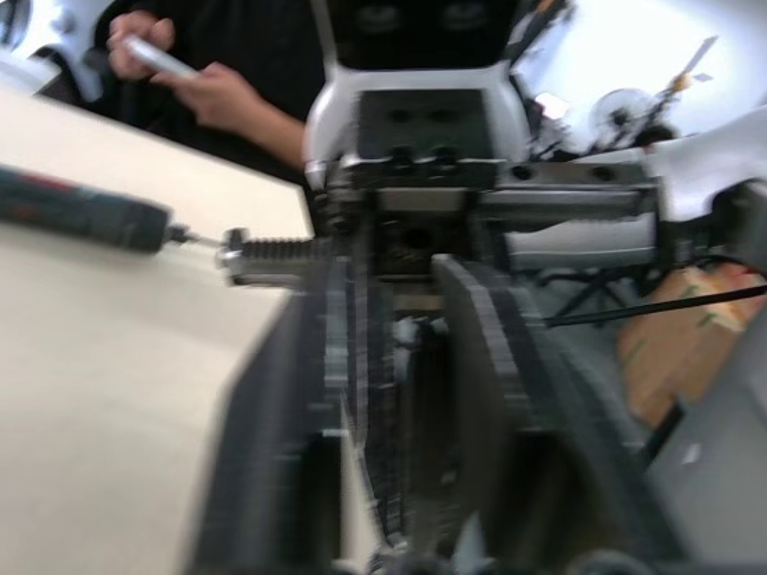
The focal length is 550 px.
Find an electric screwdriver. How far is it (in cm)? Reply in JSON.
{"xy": [38, 198], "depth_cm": 37.1}
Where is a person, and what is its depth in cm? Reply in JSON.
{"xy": [205, 76], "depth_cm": 85.8}
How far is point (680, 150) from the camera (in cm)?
29.6
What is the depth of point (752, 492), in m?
0.238
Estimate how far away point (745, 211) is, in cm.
27.1
